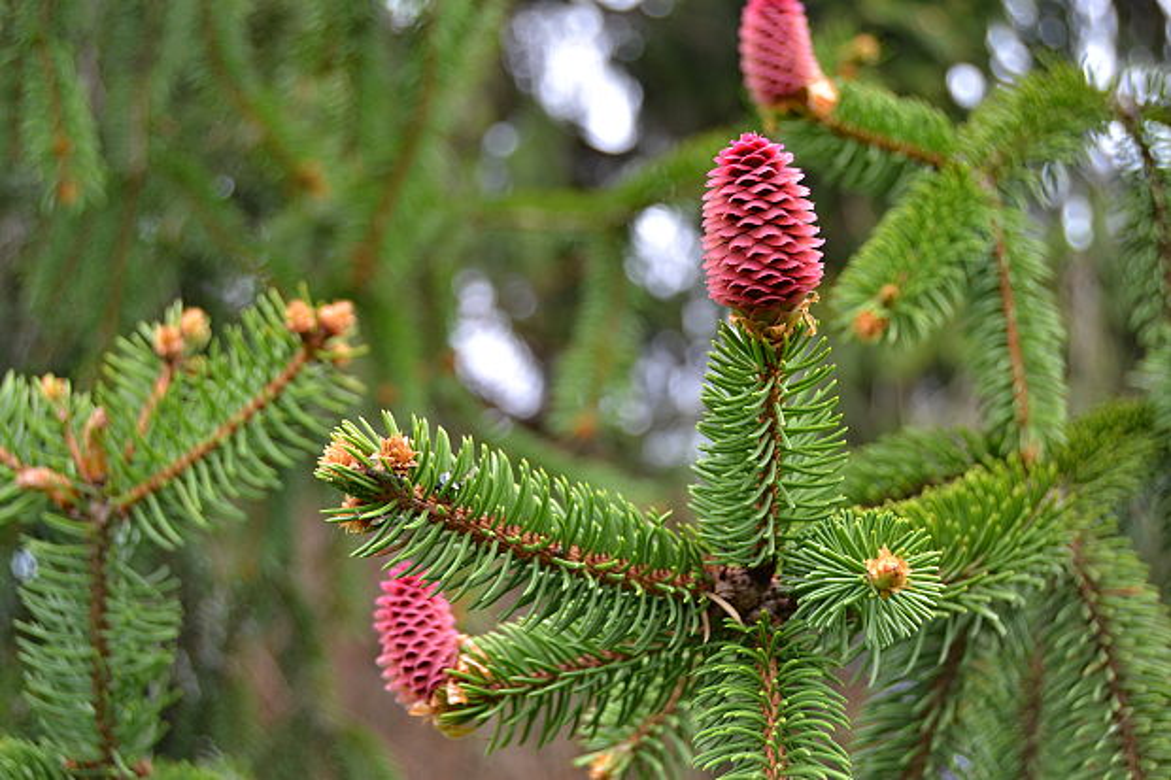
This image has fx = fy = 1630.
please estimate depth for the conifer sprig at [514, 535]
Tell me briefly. 34.2 centimeters, roughly.
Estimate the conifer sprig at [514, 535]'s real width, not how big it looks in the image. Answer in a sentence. It's about 3.1 centimeters across.
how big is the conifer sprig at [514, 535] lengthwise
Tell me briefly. Around 8.5 centimeters long.
